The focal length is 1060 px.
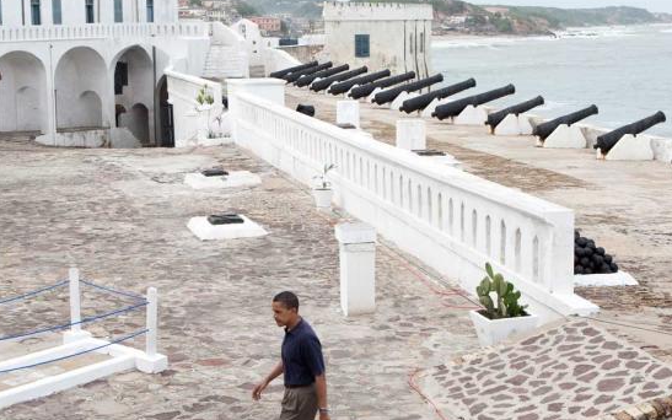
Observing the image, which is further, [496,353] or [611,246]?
[611,246]

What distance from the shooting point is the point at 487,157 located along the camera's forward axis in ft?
74.9

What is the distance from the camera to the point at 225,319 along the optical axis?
1133 cm

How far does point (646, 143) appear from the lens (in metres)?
22.4

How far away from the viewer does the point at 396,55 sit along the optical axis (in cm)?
7704

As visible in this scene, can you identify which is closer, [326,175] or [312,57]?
[326,175]

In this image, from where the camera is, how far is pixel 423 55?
79623 mm

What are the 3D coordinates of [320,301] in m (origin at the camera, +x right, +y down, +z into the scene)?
(-0.18, 1.04, 12.02)

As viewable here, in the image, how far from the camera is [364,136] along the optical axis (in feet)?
56.1

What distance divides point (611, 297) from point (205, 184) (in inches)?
434

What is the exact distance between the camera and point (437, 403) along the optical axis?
8666 millimetres

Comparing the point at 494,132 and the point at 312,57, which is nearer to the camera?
the point at 494,132

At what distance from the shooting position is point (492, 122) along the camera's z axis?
28.3 meters

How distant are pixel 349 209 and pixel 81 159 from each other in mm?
10900

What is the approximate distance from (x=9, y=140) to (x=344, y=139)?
31260 mm

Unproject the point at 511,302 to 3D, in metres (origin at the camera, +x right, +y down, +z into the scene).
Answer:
(1.61, 0.86, 9.83)

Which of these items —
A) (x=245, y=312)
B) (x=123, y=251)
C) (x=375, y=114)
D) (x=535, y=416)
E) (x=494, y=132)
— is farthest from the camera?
(x=375, y=114)

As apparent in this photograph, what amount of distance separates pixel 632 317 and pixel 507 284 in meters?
1.22

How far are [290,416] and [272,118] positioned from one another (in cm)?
1680

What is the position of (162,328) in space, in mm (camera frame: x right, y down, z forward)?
(-1821, 1247, 11005)

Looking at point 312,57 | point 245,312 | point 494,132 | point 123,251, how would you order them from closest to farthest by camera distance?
1. point 245,312
2. point 123,251
3. point 494,132
4. point 312,57

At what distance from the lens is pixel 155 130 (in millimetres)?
53493

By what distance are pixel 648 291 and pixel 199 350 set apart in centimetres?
461
